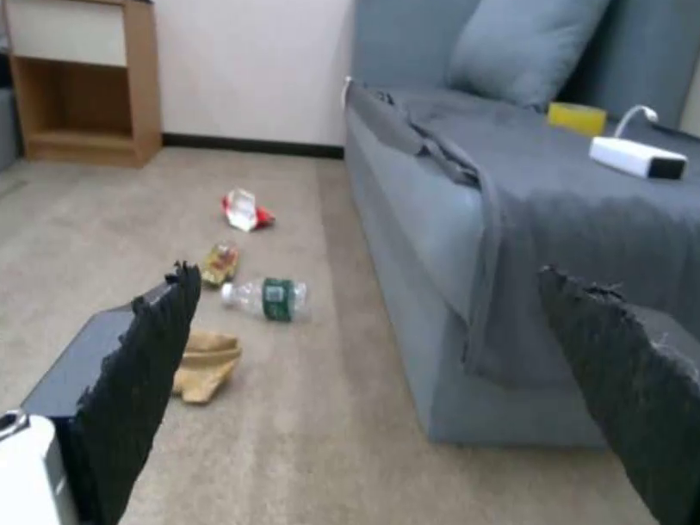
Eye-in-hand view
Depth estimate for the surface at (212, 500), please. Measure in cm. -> 51cm
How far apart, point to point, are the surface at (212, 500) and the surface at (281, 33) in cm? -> 161cm
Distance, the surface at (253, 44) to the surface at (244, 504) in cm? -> 161cm
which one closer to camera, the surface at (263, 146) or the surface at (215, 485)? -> The surface at (215, 485)
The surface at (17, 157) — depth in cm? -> 148cm
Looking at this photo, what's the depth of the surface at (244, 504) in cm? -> 51cm
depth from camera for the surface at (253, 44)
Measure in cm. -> 180cm
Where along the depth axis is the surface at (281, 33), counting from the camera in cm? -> 180cm
